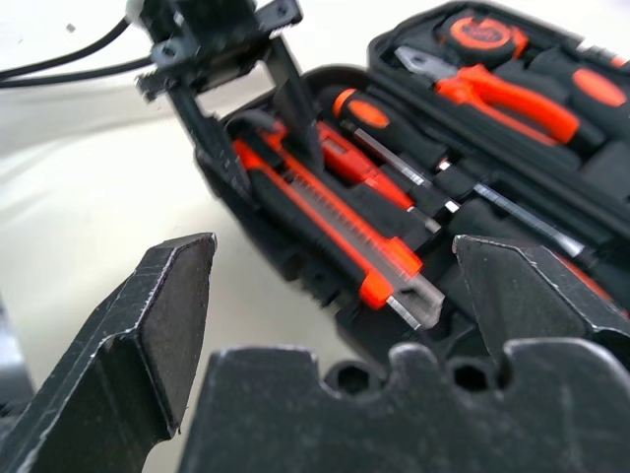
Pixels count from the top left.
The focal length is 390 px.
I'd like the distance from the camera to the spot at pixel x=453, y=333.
17.4 cm
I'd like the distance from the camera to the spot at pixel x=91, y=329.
6.1 cm
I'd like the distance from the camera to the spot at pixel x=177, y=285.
7.5 cm
